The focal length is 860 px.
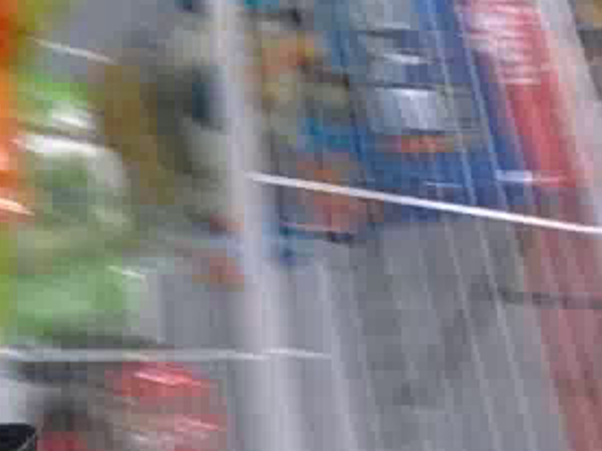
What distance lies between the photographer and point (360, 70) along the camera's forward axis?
1.621 feet

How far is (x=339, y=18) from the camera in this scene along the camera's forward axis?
0.505 m

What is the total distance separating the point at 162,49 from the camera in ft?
1.880

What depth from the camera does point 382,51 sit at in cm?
49.5

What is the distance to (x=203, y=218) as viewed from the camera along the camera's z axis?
55.1cm

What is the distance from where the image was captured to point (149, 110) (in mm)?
577

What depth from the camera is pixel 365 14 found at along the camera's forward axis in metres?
0.500

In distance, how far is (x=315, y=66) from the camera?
20.04 inches
